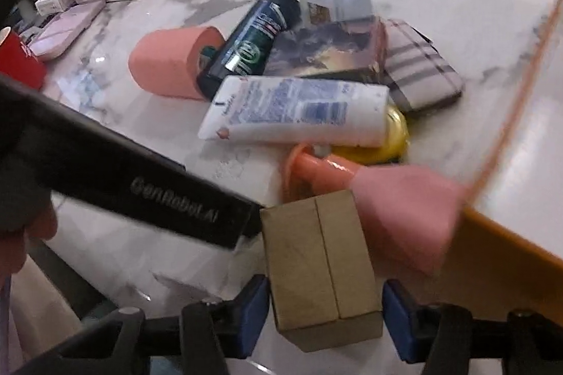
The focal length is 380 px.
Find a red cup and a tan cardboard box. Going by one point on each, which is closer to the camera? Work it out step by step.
Red cup: at (21, 65), depth ≈ 32.8 cm
Tan cardboard box: at (320, 271), depth ≈ 12.9 cm
Compare the depths: 12.9 < 32.8
Closer to the camera: tan cardboard box
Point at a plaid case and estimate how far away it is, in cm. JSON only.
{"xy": [420, 79], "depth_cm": 24.6}
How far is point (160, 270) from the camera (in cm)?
21.5
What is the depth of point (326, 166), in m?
0.202
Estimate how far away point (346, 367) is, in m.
0.179
